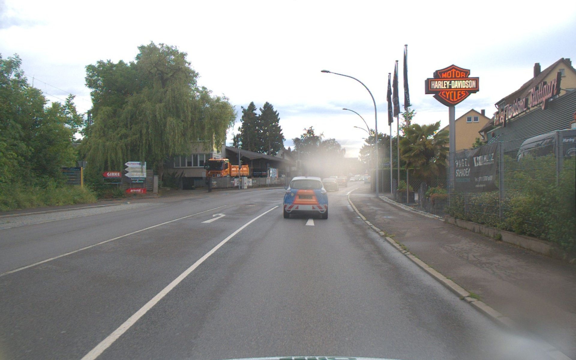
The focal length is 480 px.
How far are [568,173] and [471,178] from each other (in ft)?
18.3

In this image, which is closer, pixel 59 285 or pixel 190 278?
pixel 59 285

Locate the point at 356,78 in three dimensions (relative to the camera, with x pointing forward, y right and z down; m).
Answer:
(34.41, 4.56, -6.66)

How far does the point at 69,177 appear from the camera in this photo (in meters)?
29.0

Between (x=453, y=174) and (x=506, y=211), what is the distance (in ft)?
14.2

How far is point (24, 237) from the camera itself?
11.4 metres

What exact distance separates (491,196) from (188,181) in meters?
55.6

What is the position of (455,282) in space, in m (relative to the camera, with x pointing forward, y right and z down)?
(6.83, 2.29, 1.41)

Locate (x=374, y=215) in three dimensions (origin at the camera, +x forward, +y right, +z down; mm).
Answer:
(18544, 3141, 1414)

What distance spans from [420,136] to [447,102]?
5335mm

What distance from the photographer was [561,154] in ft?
27.9

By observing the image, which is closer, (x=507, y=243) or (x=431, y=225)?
(x=507, y=243)

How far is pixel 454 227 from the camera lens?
13070 mm

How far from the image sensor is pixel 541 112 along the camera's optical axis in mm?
23121

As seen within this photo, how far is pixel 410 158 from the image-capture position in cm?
2377

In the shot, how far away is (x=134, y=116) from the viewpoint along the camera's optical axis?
45.7 meters

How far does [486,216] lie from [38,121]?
83.9ft

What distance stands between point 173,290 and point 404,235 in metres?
6.94

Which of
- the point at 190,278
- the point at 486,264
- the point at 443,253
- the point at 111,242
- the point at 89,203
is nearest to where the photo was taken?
the point at 190,278

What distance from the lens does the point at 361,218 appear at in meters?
17.7

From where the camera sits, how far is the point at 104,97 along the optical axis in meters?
47.3

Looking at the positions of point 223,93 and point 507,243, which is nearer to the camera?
point 507,243

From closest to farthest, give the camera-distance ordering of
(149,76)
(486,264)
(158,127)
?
(486,264)
(158,127)
(149,76)
